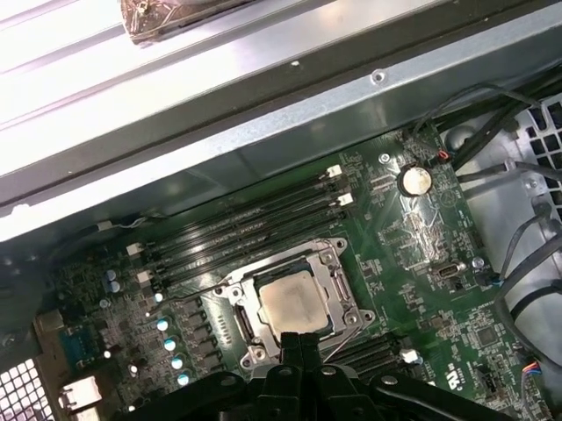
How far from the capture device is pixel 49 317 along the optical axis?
9.02 inches

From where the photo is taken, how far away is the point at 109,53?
0.281 m

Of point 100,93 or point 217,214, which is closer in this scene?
point 217,214

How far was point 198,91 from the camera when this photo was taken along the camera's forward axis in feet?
0.922

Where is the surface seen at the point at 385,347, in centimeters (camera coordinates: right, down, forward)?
(7.5, 9.5, 24.6)

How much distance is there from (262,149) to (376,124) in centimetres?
8.5

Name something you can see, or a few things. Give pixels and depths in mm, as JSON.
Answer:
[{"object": "cpu cover", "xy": [338, 290], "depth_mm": 244}]

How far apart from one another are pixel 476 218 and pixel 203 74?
24.2 cm

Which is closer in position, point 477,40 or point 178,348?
point 477,40

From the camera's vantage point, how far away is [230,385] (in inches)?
4.17

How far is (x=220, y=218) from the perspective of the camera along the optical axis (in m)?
0.252

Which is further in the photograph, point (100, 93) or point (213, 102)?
point (100, 93)

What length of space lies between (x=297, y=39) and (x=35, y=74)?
0.708ft

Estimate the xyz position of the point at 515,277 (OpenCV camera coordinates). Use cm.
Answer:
(14.6, 3.9, 21.3)

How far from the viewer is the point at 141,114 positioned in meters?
0.281

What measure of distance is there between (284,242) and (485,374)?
0.171m

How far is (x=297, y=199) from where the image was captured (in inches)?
9.85

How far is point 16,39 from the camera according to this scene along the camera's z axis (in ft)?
0.924
